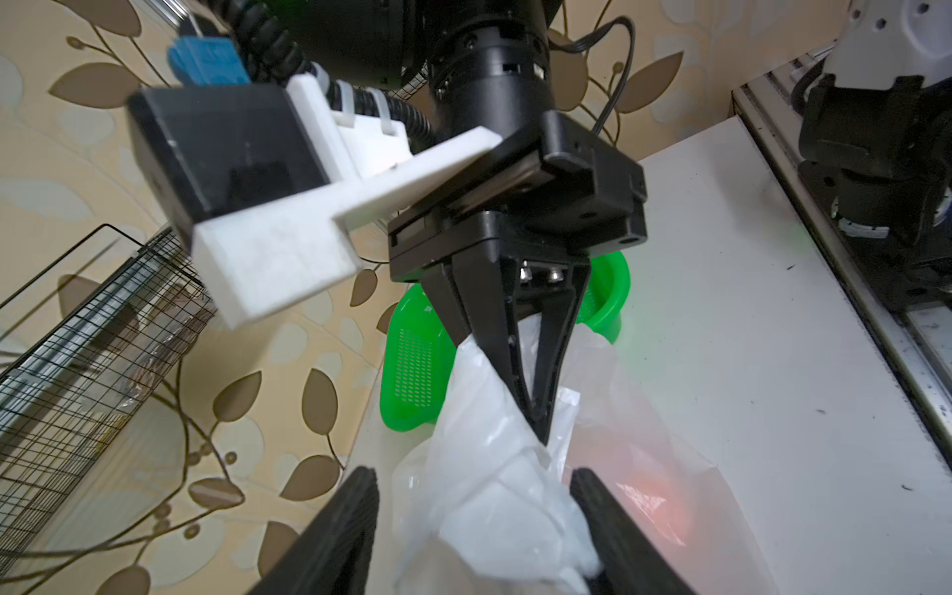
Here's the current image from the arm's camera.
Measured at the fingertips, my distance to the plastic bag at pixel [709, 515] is 295 millimeters.
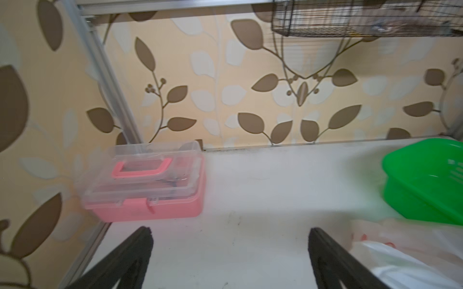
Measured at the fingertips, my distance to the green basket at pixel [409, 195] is 445 millimeters.
